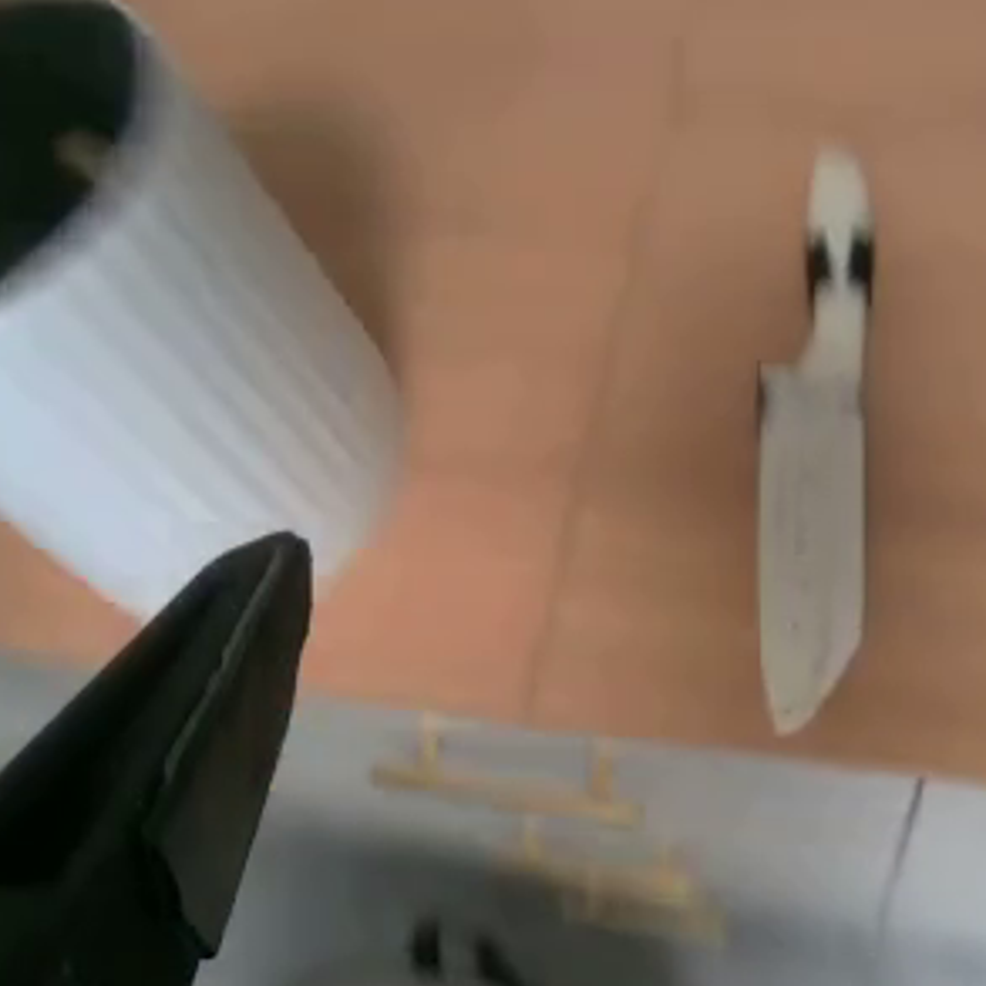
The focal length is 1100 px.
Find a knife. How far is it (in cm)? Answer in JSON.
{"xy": [805, 388], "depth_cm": 46.3}
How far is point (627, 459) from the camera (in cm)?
47.8
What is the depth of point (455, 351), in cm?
51.5
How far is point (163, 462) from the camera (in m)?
0.366
